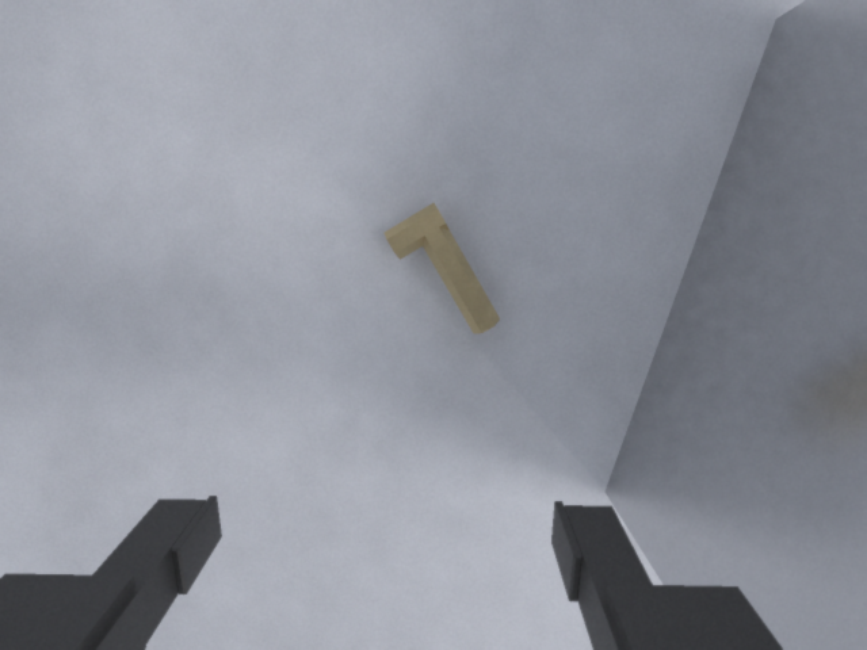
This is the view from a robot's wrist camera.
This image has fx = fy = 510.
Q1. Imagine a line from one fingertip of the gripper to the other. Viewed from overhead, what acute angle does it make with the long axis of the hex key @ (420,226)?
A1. 59 deg.

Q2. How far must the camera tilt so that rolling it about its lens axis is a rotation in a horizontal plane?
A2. 10 deg.

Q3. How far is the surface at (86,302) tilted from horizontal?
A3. 0 deg.

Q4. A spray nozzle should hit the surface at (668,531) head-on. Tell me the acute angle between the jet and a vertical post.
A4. 90 deg.

